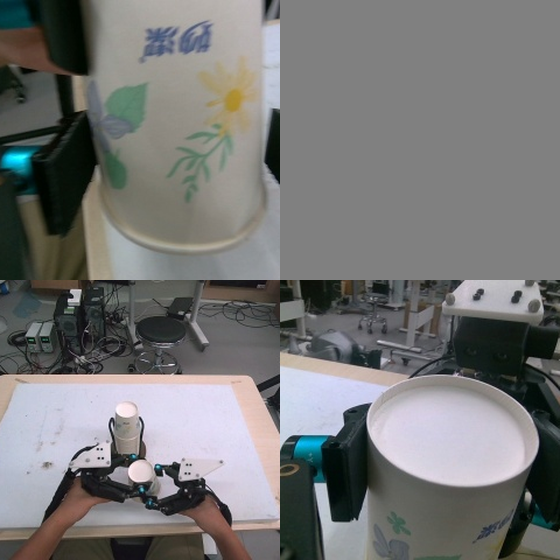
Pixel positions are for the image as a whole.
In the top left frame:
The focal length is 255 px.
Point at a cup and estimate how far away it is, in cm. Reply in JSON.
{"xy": [176, 117], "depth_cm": 7.4}
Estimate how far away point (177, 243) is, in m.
0.09
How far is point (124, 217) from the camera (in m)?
0.10
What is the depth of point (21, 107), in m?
1.88
